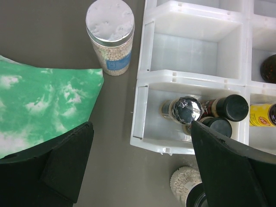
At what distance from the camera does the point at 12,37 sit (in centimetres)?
32.1

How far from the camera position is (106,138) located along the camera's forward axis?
12.78 inches

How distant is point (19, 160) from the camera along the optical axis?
2.60 inches

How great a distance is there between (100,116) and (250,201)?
0.286 metres

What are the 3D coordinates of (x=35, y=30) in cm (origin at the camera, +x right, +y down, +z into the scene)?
(-20.6, -14.5, 32.8)

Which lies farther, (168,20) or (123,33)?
(168,20)

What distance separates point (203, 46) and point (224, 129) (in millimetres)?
203

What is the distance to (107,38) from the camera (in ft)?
0.628

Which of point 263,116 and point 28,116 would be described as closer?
point 263,116

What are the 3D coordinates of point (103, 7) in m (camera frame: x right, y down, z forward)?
(-0.043, -0.111, 0.194)

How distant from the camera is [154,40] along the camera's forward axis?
35.1cm

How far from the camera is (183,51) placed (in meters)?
0.356

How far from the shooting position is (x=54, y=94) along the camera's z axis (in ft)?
0.952

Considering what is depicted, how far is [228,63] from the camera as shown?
321 millimetres

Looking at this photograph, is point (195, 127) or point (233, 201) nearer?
point (233, 201)

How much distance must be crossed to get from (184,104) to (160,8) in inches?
7.14

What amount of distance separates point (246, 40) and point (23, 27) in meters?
0.416

